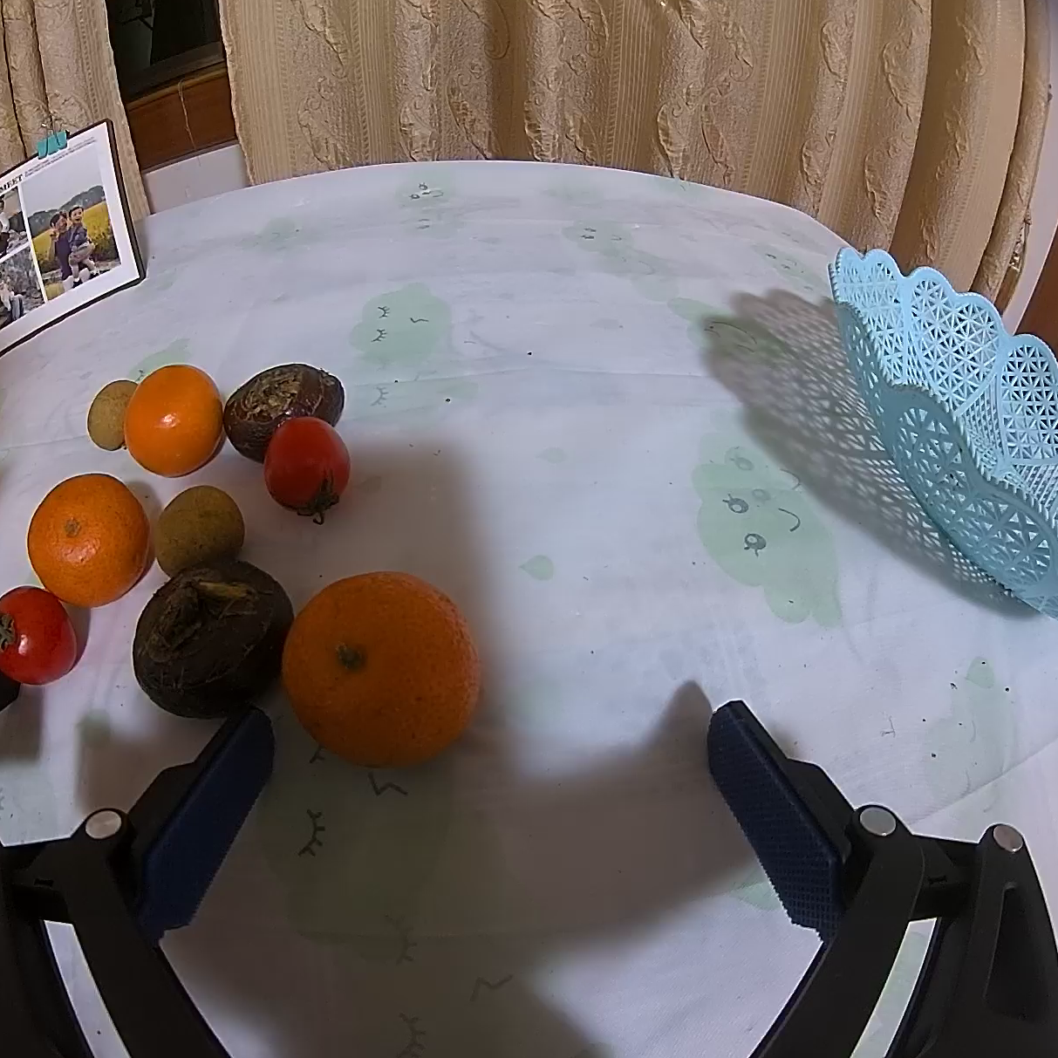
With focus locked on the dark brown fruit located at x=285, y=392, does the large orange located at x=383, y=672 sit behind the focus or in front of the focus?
In front of the focus.
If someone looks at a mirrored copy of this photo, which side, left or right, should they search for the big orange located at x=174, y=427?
Right.
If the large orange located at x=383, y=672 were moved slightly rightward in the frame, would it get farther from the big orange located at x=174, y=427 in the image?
Yes.
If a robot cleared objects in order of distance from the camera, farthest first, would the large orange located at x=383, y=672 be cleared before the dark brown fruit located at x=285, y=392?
No.
